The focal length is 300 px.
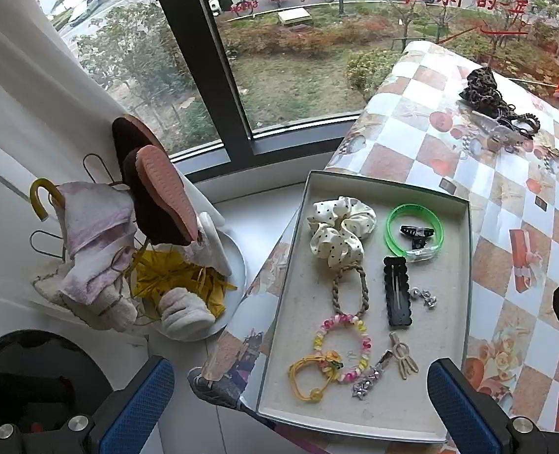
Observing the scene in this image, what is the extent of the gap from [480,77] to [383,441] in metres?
0.604

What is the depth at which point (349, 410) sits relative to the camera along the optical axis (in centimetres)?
27.6

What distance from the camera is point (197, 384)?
34.5cm

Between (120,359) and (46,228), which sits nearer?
(46,228)

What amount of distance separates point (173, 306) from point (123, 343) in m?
0.245

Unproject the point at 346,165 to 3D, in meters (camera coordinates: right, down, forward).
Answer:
(0.093, -0.089, 0.416)

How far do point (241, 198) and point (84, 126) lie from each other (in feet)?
2.183

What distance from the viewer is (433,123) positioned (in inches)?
17.05

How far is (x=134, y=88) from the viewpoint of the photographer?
733mm

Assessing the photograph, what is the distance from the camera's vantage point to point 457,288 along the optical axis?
1.039 ft

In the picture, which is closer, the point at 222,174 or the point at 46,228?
the point at 46,228

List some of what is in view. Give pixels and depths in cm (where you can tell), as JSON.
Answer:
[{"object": "checked tablecloth", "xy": [542, 241], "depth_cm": 32.3}, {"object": "white dotted scrunchie", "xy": [338, 231], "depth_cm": 32.5}, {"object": "beaded bracelet", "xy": [345, 347]}, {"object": "green bangle", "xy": [414, 231]}, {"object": "black snap clip", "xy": [397, 300], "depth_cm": 31.6}, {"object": "shallow grey tray", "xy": [402, 405], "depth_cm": 27.0}]

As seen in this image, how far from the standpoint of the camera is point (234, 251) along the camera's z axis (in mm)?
972

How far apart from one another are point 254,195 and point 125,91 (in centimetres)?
58.6

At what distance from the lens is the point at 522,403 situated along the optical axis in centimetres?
23.7

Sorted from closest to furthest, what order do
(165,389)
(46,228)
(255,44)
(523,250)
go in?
(165,389)
(523,250)
(46,228)
(255,44)

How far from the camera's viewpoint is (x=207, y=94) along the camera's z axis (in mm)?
710

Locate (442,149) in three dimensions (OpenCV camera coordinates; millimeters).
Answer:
(245, -127, 409)
